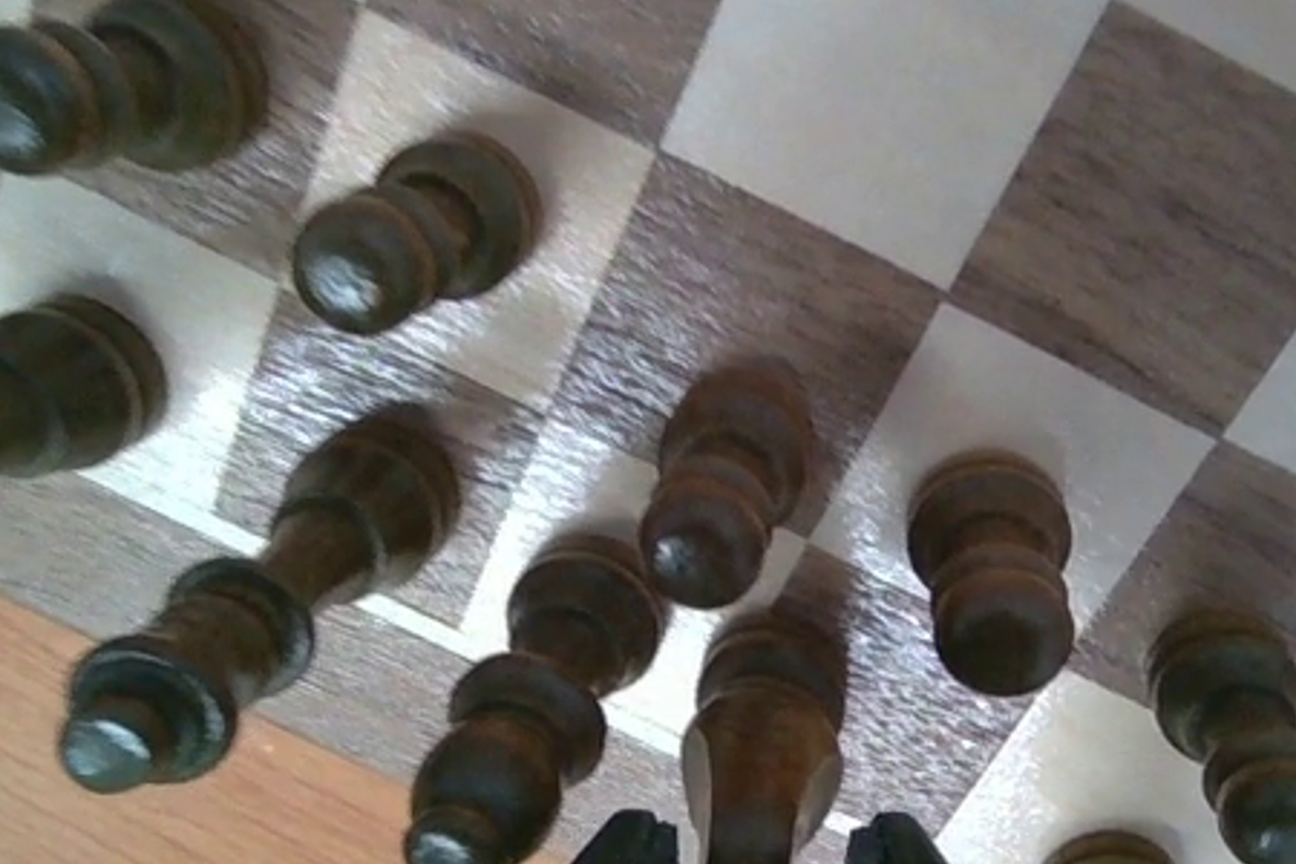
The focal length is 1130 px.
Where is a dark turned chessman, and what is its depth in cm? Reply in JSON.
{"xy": [159, 695], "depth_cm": 8.2}
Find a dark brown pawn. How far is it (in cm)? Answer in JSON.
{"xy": [992, 534], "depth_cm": 10.3}
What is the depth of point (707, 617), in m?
0.125
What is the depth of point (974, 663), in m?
0.093
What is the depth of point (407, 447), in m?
0.119
